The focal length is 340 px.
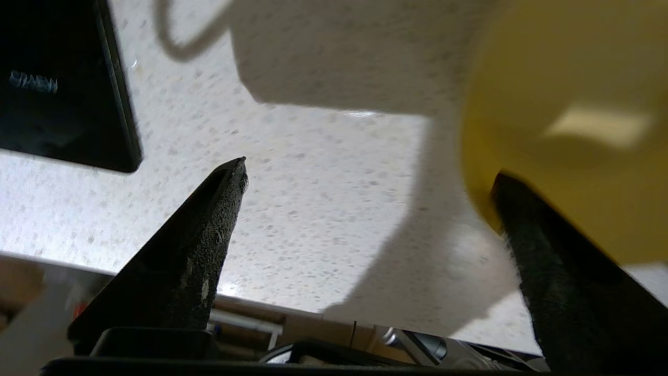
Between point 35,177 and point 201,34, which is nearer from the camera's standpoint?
point 201,34

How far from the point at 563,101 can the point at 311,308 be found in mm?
206

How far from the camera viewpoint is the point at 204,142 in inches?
7.37

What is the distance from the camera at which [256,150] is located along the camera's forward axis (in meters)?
0.19

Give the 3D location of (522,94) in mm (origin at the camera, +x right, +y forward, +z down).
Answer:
(84, 151, -44)

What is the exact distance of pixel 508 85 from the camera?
0.15m

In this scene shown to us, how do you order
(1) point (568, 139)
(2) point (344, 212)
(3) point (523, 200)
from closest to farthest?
(3) point (523, 200)
(1) point (568, 139)
(2) point (344, 212)

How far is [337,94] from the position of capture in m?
0.17

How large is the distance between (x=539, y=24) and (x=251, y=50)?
0.12 metres

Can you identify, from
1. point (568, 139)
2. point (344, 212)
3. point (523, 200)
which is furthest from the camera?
point (344, 212)

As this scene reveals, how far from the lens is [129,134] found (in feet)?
0.60

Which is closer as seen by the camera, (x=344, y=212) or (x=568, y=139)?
(x=568, y=139)

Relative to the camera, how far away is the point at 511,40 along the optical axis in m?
0.14

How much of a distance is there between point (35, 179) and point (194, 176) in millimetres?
107

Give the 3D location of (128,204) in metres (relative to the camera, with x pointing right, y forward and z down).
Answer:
(-0.134, 0.218, 0.008)

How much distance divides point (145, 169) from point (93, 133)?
0.03 meters

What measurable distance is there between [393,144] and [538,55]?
0.245 feet

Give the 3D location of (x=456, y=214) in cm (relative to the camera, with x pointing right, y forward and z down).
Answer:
(7.4, 20.4, 1.4)

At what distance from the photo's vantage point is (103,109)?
0.18 m

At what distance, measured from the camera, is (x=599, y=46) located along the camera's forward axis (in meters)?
0.14

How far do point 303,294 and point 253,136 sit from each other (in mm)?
129

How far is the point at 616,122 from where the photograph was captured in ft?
0.48
